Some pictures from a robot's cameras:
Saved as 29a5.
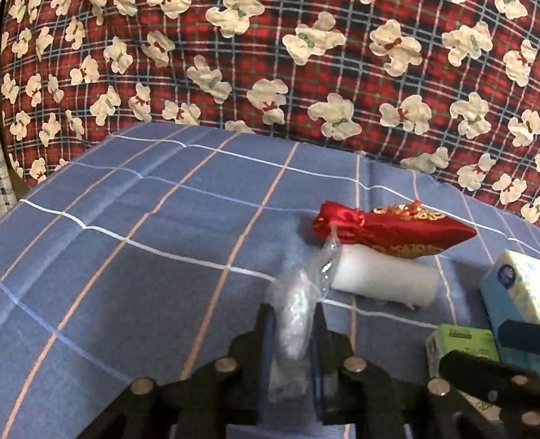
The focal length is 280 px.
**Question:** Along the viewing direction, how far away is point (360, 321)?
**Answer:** Around 16.3 cm.

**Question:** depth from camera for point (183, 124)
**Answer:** Its depth is about 41.5 cm.

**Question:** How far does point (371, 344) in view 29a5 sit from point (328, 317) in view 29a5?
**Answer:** My estimate is 3.3 cm.

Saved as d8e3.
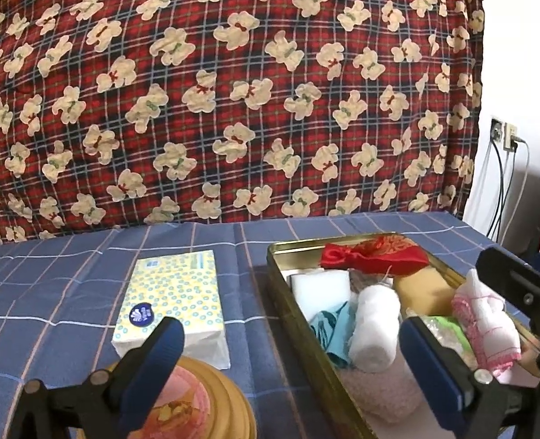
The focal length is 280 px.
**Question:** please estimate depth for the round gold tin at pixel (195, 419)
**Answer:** Depth: 11.5 cm.

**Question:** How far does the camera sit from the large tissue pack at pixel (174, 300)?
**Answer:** Maybe 21.4 cm.

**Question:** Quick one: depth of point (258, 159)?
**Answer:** It's 50.3 cm away.

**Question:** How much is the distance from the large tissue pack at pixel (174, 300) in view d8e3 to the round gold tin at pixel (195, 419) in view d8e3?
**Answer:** That's roughly 11.4 cm.

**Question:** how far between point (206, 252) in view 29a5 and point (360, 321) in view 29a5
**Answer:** Straight line: 11.8 cm.

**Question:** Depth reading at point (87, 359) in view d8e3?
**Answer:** About 19.8 cm from the camera.

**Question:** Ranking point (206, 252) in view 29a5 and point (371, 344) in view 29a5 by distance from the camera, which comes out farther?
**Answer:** Point (206, 252) in view 29a5 lies farther out.

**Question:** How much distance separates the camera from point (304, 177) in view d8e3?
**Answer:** That's 54.2 cm.

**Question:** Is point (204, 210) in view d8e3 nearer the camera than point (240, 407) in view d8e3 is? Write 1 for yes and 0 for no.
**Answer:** 0

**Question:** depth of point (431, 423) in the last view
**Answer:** 13.6 cm from the camera.

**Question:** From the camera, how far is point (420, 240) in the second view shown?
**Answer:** About 46.7 cm from the camera.

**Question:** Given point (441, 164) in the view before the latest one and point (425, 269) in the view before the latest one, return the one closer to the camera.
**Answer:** Point (425, 269) in the view before the latest one is in front.

